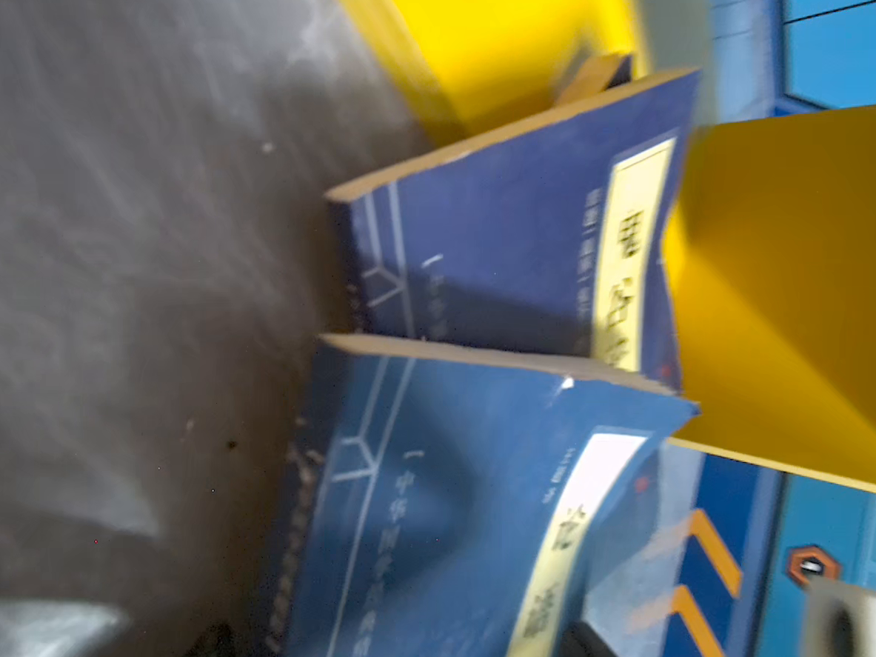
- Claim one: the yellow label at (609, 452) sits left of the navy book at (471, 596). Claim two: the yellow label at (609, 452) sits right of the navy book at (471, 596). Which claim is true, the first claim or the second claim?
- The second claim
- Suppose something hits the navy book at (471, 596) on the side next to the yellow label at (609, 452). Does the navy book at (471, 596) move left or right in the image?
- Left
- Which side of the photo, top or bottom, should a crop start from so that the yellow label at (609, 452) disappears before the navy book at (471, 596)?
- Top
